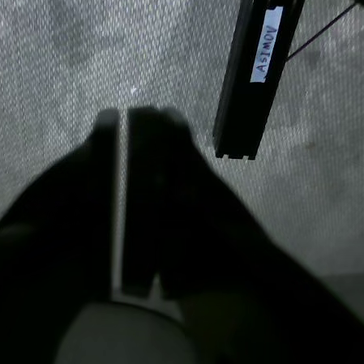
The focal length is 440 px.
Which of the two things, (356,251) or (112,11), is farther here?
(356,251)

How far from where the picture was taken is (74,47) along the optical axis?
2.039 ft

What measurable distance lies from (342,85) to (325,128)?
0.08 metres

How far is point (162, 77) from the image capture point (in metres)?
0.66

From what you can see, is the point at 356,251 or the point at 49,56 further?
the point at 356,251

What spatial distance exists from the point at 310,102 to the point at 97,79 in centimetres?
33.1

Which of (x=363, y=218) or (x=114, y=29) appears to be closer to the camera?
(x=114, y=29)

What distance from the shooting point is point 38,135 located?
0.72 m

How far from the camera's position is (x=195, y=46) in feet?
2.06

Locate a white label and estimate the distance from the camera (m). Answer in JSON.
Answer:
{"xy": [267, 44], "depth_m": 0.581}

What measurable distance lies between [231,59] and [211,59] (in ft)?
0.12

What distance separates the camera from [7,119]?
696 millimetres

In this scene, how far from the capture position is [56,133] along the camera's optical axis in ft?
2.35

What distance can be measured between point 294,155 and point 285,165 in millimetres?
24

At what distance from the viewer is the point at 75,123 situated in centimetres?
70.5

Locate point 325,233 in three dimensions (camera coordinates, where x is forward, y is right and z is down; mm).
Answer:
(895, 277, 99)

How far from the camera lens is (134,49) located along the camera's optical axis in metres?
0.63

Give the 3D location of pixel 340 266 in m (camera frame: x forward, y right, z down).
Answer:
(0.963, 0.329, 0.176)
